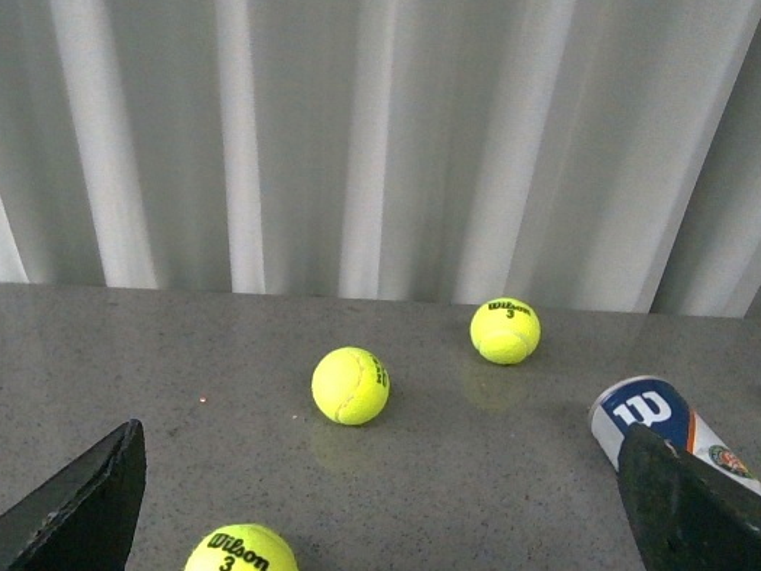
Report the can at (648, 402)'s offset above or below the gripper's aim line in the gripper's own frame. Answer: down by 193 mm
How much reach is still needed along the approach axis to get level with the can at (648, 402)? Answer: 261 mm
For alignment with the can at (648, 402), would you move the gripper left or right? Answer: right
